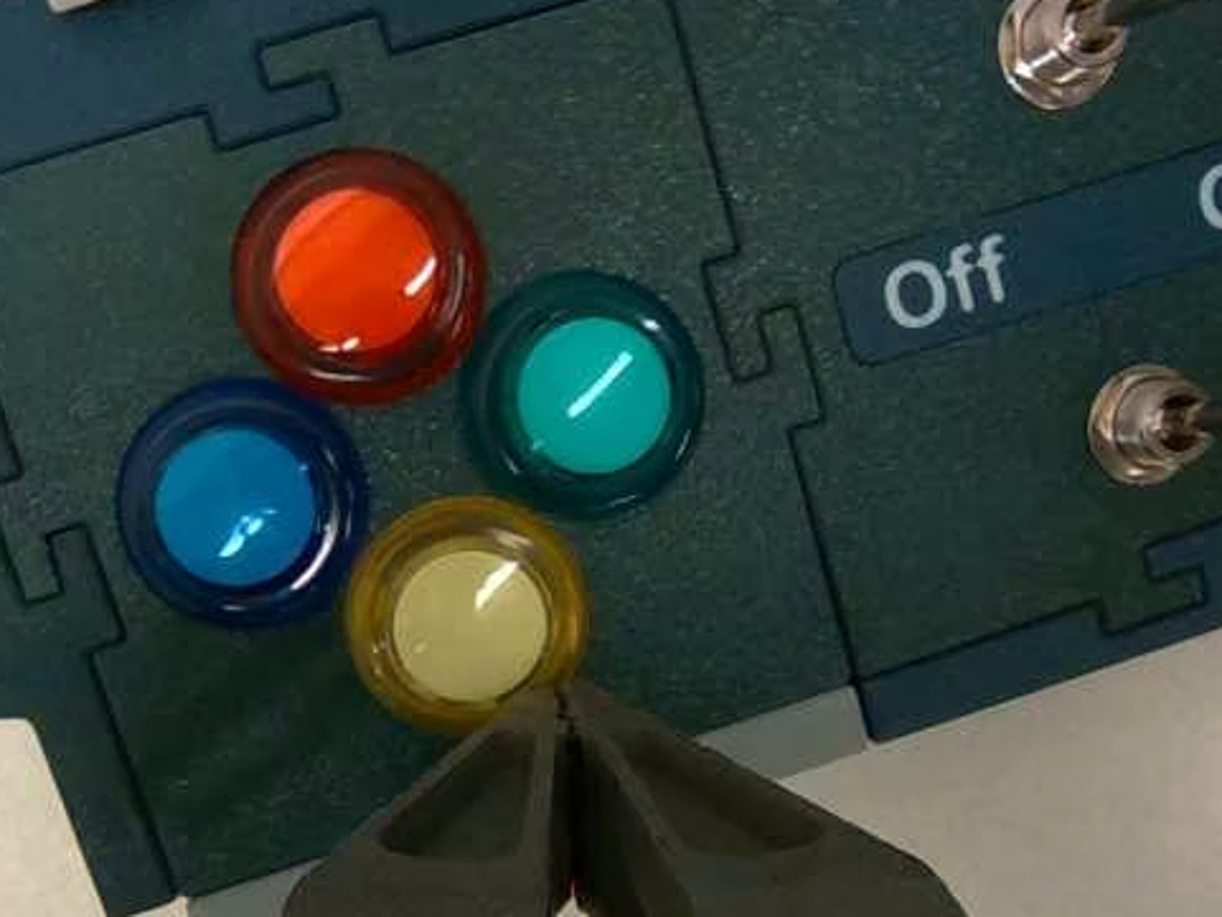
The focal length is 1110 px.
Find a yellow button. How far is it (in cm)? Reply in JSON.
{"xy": [463, 628], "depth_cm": 14.4}
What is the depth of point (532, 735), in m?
0.116
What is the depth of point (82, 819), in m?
0.150
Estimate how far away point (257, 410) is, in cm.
14.1
